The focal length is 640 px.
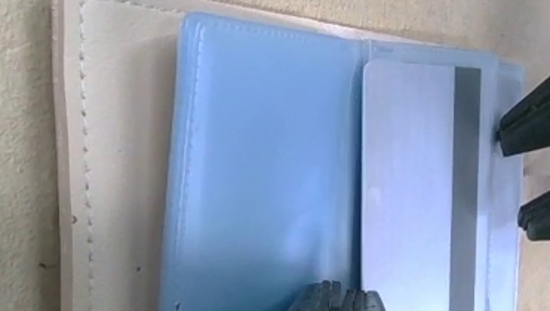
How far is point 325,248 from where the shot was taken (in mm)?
147

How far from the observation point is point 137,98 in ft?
0.398

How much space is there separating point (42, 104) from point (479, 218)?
12.5 centimetres

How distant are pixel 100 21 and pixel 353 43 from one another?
0.058 metres

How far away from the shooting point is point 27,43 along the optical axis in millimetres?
109

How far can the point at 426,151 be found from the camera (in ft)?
0.543

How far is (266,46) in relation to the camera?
0.133 meters

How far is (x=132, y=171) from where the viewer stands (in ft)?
0.399

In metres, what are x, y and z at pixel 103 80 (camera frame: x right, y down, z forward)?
(-0.029, -0.013, 0.117)

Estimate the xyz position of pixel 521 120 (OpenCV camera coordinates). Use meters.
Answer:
(0.071, -0.010, 0.175)

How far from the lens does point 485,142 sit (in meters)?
0.183

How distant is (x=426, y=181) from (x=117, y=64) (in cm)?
8.5

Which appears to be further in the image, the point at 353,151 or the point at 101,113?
the point at 353,151

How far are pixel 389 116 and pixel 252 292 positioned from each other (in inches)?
2.16

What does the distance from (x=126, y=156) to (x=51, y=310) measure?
29mm

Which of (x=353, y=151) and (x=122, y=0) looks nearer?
(x=122, y=0)

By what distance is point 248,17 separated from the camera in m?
0.136

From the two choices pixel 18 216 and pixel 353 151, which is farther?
pixel 353 151

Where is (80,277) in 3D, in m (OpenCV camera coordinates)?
(-0.033, 0.022, 0.117)

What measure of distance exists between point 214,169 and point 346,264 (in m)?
0.044

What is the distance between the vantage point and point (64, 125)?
0.114m
